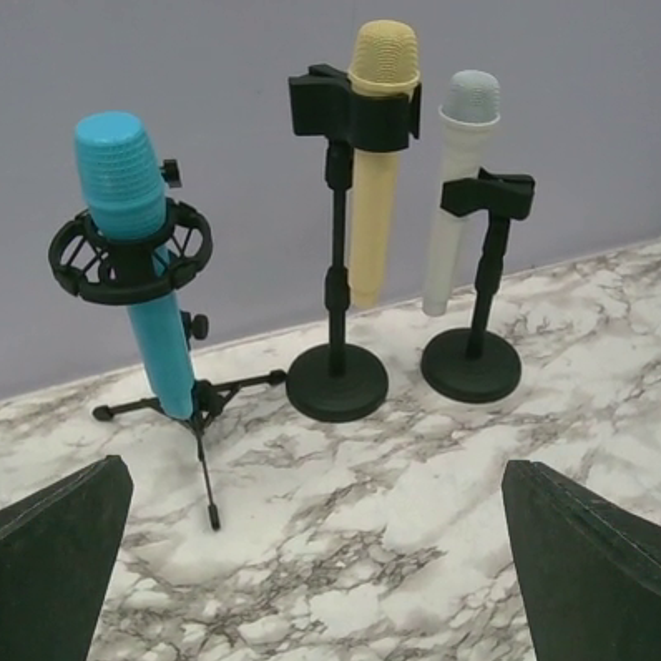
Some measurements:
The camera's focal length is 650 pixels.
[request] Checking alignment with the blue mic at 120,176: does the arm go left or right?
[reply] That's left.
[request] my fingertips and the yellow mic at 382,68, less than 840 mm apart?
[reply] yes
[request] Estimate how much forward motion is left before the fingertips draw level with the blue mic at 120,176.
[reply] 23.3 cm from the fingertips.
